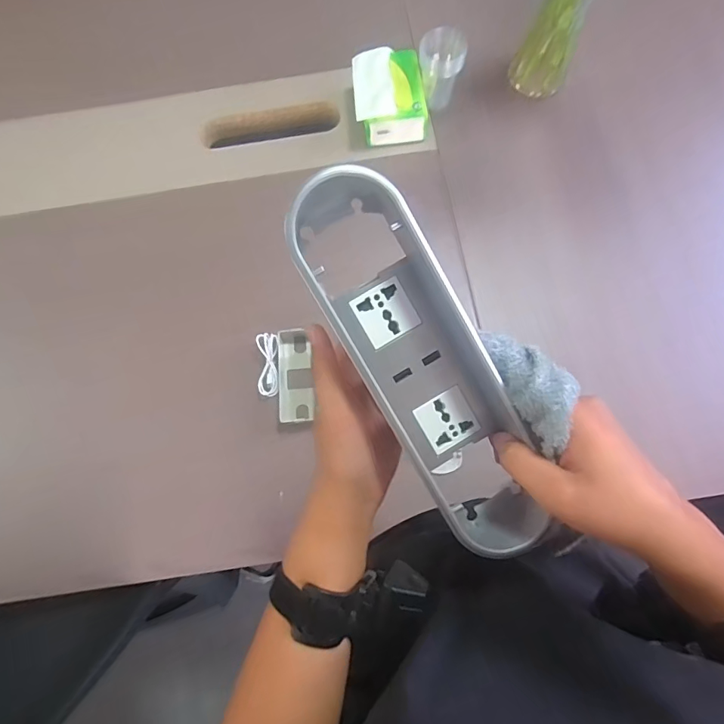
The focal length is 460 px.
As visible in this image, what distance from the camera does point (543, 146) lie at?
801 mm

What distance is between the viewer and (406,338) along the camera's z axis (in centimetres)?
30.3

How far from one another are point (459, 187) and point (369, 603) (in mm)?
672

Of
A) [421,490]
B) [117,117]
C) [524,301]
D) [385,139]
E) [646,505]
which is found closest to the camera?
[646,505]

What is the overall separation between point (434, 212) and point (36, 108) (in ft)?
6.496

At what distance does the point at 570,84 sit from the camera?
81.9cm

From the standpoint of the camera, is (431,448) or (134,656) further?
(134,656)

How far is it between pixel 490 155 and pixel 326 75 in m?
0.335

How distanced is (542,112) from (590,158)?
11.9 centimetres

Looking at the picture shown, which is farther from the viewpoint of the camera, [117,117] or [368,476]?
[117,117]

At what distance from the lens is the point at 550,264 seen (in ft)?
2.376

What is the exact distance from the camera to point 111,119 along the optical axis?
954 millimetres

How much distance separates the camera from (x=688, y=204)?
77.2cm

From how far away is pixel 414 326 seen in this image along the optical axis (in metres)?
0.301

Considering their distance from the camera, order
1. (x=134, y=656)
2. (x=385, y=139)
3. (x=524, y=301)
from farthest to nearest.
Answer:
(x=134, y=656), (x=385, y=139), (x=524, y=301)

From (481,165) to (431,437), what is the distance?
0.635m

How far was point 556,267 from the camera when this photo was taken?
72.3 centimetres

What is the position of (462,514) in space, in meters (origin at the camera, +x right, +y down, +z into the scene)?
(0.071, 0.106, 0.322)

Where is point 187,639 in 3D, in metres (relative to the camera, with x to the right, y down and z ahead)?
(-0.602, 0.955, 1.585)

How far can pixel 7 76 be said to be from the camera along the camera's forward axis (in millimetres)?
1752

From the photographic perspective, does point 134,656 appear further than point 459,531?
Yes

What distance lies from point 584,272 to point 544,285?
7.3cm

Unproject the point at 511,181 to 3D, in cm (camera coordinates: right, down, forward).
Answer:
(25.2, -30.6, 77.9)
